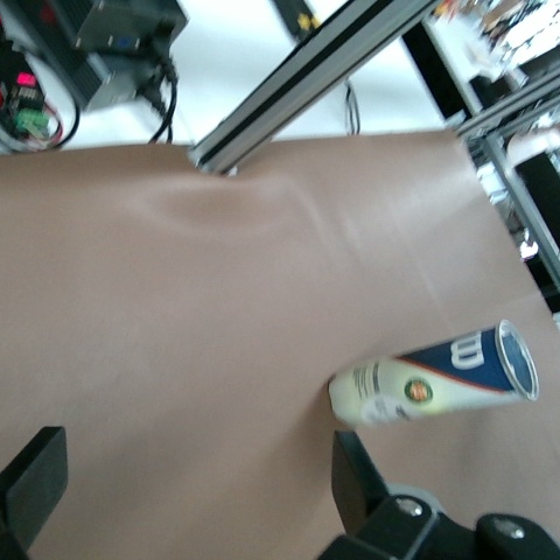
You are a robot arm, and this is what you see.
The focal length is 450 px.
Operator: Along the approach axis only, how far from the fingertips to the metal frame bar?
A: 0.563 m
B: 0.280 m
Robot: B
Operator: Say whether the can is left of the gripper.
A: No
B: Yes
Robot: A
Operator: Is the can still farther away than 0.1 m along the line the tool tip is pointing?
A: No
B: Yes
Robot: B
Operator: Which direction along the image's vertical axis must the gripper shift to point at the metal frame bar?
A: up
B: down
Robot: A
